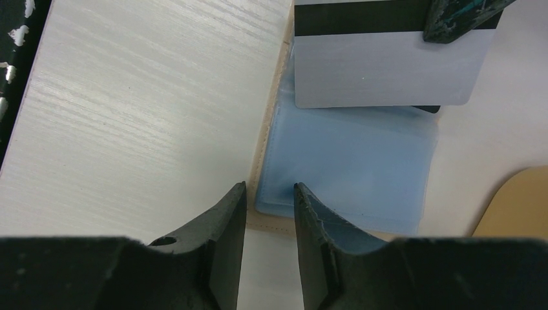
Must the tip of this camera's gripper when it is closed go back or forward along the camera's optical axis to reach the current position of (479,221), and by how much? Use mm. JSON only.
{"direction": "forward", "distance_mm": 41}

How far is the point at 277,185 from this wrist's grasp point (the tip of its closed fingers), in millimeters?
4

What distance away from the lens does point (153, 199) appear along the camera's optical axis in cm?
14.5

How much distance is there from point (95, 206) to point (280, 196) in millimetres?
95

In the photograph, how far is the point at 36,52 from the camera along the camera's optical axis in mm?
123

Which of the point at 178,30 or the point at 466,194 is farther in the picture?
the point at 466,194

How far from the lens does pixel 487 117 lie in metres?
0.176

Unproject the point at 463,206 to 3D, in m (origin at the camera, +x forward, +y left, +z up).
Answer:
(0.186, -0.128, -0.034)

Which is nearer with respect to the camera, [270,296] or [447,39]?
[447,39]

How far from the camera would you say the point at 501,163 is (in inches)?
7.29

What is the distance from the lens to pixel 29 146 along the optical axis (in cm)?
12.9

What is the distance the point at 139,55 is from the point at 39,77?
0.146 ft

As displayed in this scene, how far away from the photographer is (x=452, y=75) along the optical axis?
0.427 ft

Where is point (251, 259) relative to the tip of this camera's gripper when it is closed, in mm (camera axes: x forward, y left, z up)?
(13, 11, -43)

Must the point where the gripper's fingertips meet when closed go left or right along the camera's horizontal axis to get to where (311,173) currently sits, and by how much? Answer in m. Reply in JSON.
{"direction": "right", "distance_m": 0.022}

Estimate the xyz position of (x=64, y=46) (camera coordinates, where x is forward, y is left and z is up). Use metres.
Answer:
(0.124, 0.093, 0.049)

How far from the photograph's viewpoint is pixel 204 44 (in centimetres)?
13.5

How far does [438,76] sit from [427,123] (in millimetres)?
38

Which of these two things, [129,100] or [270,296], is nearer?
[129,100]

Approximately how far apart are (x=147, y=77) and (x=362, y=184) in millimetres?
125

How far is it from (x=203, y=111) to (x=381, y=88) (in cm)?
8.9

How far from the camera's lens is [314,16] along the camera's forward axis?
0.122 m

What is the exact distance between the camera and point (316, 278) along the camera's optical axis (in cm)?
7.8

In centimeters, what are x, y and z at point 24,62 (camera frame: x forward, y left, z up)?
(12.2, 11.0, 4.1)

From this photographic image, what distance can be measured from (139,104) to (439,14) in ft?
0.451
